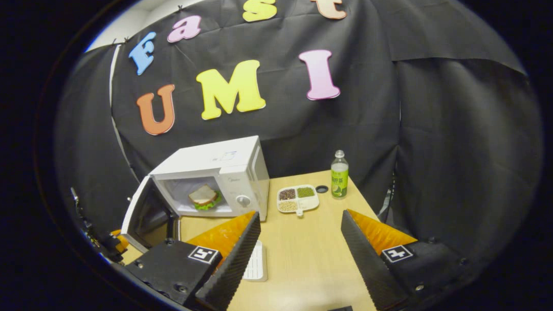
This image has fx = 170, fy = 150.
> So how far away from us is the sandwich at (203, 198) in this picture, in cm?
about 58.8 cm
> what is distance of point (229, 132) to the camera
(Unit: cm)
about 84.9 cm
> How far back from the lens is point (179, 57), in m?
about 0.640 m
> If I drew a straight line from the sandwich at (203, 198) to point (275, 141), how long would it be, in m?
about 0.473 m
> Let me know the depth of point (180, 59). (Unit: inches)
about 25.5 in
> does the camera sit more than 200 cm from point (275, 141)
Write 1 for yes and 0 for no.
0
